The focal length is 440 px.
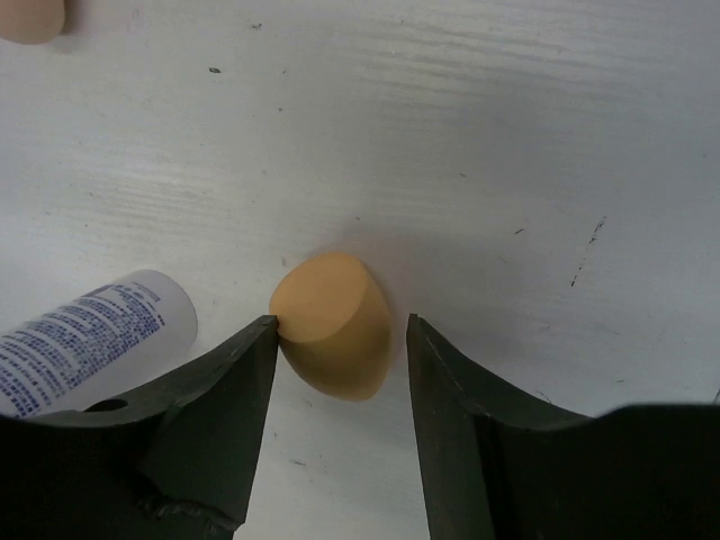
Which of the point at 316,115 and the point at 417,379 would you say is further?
the point at 316,115

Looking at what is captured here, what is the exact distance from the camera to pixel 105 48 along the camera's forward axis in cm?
16.3

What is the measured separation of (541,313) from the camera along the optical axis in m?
0.154

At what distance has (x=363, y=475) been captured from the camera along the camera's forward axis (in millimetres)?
204

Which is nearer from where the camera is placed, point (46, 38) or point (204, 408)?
point (204, 408)

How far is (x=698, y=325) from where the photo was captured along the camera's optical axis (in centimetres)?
14.2

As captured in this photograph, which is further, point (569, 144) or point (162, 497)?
point (569, 144)

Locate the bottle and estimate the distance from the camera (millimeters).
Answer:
[90,338], 153 millimeters

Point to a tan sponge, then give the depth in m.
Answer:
(338, 338), 0.141 m

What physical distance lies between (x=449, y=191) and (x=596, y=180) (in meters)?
0.045

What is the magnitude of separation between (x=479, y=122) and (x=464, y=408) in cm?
9.8

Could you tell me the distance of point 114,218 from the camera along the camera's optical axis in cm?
19.0

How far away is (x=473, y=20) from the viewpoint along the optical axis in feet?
0.422

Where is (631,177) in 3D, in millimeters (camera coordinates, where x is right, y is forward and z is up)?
(82, 132, 30)

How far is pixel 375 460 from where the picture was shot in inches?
7.82

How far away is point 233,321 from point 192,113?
0.281 ft

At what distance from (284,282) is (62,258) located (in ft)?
0.409

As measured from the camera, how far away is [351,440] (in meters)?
0.198

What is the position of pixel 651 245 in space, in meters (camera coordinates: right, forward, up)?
(0.092, 0.137, 0.010)
